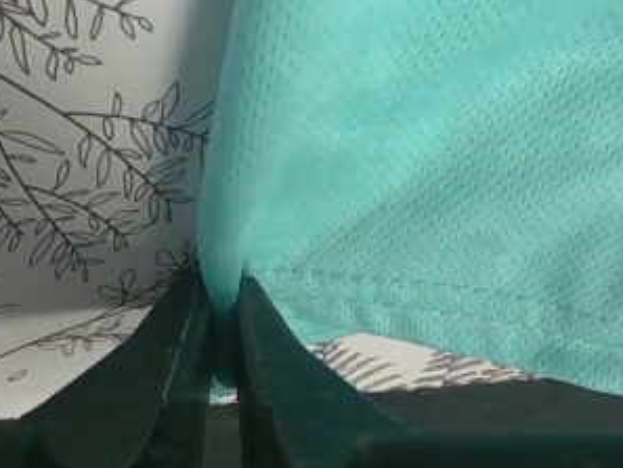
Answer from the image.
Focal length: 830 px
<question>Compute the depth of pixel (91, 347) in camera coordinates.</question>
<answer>About 15.2 cm from the camera.</answer>
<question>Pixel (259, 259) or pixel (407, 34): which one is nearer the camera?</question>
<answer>Closer: pixel (407, 34)</answer>
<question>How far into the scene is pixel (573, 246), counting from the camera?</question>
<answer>Roughly 15.9 cm from the viewpoint.</answer>
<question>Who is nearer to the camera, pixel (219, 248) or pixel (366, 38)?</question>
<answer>Closer: pixel (366, 38)</answer>
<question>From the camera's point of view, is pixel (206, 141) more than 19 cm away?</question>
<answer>No.</answer>
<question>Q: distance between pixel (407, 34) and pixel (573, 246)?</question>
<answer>Roughly 6.5 cm in a straight line.</answer>
